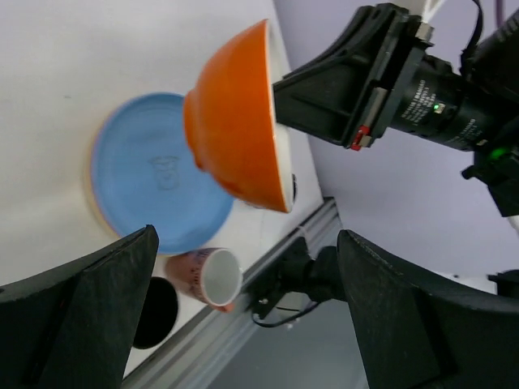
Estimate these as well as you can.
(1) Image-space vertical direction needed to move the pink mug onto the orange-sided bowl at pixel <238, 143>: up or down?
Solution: up
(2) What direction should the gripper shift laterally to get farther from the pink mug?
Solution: right
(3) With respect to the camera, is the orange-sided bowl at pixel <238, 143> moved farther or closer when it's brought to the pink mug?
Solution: farther
